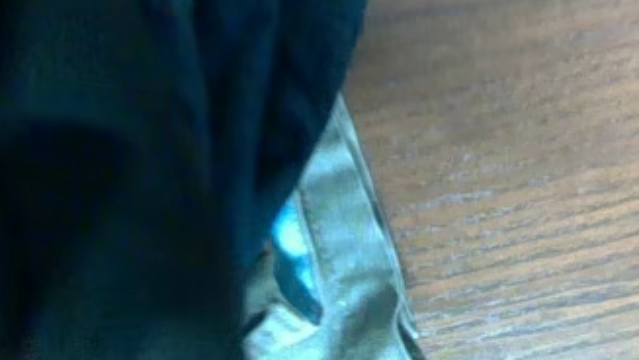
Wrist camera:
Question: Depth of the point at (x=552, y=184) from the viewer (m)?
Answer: 0.205 m.

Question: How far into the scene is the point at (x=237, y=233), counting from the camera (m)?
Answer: 0.160 m.

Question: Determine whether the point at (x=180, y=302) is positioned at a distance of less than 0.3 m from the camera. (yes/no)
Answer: Yes.

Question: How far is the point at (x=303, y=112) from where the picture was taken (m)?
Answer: 0.174 m.

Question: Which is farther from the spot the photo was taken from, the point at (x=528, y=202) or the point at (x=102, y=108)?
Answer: The point at (x=528, y=202).

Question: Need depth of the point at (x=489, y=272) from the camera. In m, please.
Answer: 0.207 m.

